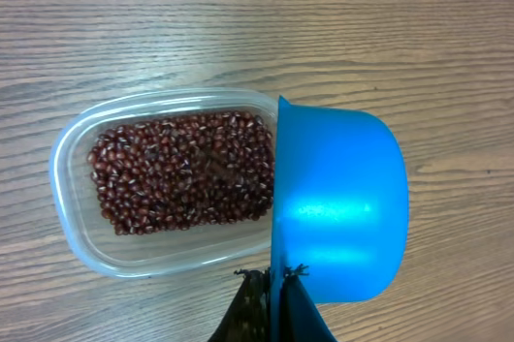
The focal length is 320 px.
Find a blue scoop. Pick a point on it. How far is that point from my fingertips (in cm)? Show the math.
Where the fingertips would meet: at (279, 288), depth ≈ 9.5 cm
Blue scoop: at (339, 219), depth ≈ 10.2 cm
Forward = object depth - fingertip depth = 10.2 - 9.5 = 0.7 cm
Right of the fingertips ≈ 1.9 cm
Down from the fingertips ≈ -2.0 cm
Total distance = √(forward² + right² + down²) = √(0.7² + 1.9² + (-2.0)²) = 2.8 cm
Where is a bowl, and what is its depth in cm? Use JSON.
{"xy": [105, 257], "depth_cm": 20.1}
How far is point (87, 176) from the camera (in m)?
0.219
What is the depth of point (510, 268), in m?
0.429
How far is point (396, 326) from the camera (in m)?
0.380
